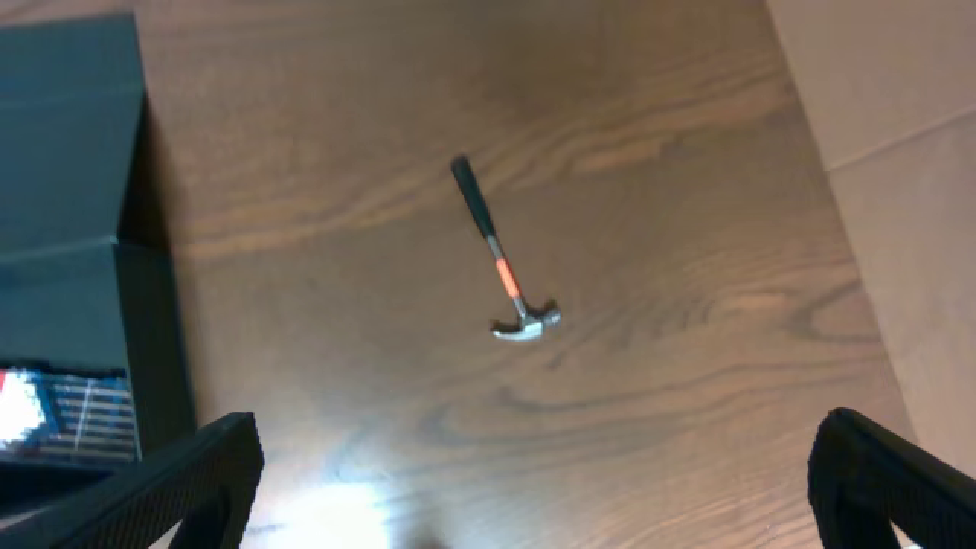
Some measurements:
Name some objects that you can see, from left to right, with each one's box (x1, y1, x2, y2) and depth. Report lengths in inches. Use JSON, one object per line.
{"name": "dark green box", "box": [0, 15, 195, 456], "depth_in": 17.0}
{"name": "hammer", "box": [451, 156, 561, 342], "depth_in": 18.4}

